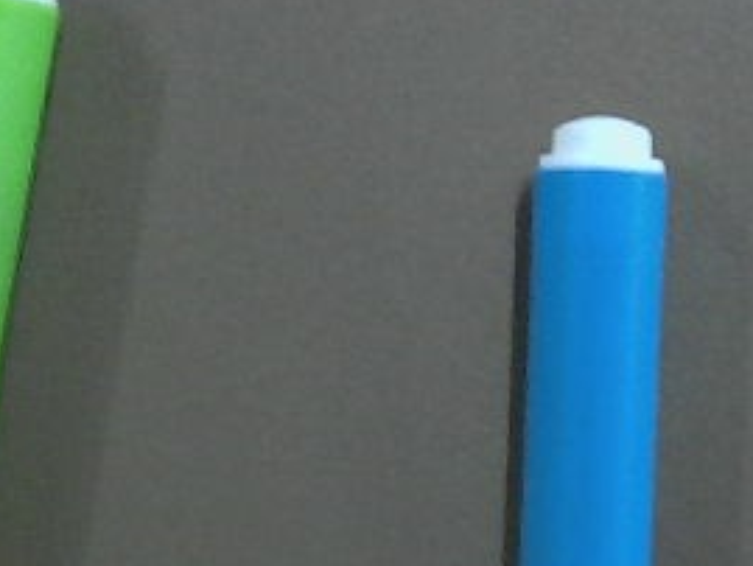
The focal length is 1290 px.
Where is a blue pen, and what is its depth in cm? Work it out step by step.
Position in the image: (600, 186)
Endpoints: (524, 487), (653, 492)
Span in pixels = sqrt((653 - 524)^2 + (492 - 487)^2) = 129 px
Actual span: about 1.5 cm
Depth = focal length * actual span / span in pixels = 1290 * 1.5 / 129 = 15.0 cm
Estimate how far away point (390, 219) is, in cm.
16.3
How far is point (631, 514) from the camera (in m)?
0.15
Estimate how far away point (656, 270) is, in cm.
15.4
